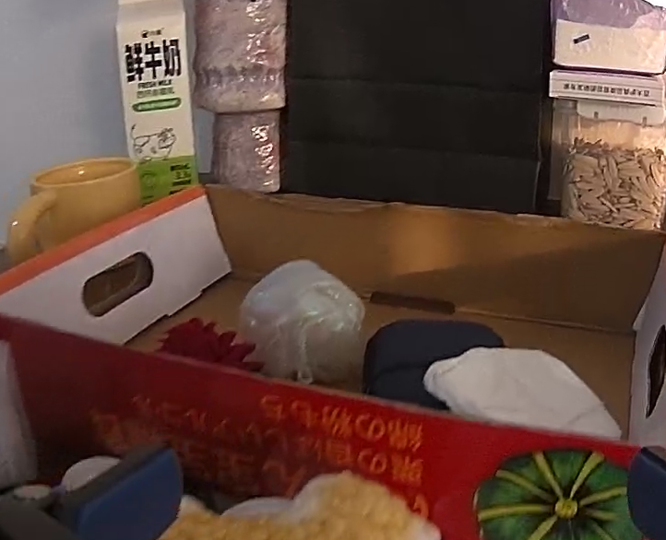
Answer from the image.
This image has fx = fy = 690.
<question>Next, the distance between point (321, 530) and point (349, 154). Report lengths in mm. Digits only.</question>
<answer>527</answer>
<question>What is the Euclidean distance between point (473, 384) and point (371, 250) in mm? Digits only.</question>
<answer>194</answer>
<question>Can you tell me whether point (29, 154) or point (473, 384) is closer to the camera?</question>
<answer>point (473, 384)</answer>
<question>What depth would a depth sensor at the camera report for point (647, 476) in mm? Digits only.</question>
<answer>114</answer>
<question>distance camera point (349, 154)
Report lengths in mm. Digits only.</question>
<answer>670</answer>
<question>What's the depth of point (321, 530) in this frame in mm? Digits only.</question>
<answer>176</answer>
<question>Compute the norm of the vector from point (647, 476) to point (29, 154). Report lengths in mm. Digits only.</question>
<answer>1062</answer>
